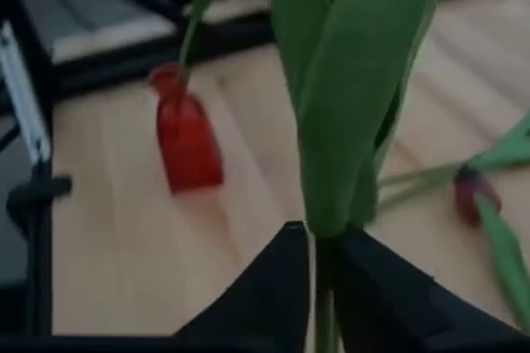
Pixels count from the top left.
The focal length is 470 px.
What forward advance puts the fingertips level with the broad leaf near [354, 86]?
0.007 metres
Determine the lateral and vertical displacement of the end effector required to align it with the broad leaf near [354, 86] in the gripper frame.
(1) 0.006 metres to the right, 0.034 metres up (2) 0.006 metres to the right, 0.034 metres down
(1)
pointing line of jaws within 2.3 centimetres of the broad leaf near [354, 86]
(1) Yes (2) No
(2)
